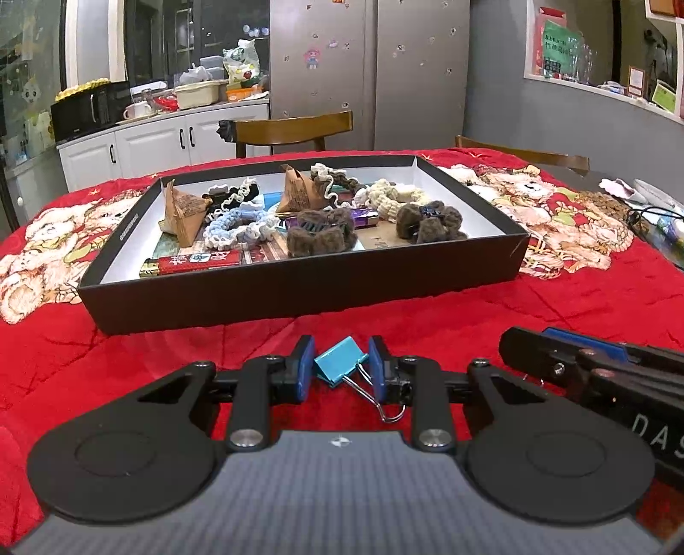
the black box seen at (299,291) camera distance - 7.4 inches
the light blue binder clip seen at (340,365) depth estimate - 5.8 inches
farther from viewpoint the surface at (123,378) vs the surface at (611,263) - The surface at (611,263)
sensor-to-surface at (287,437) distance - 2.4 inches
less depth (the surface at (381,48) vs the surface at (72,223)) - The surface at (72,223)
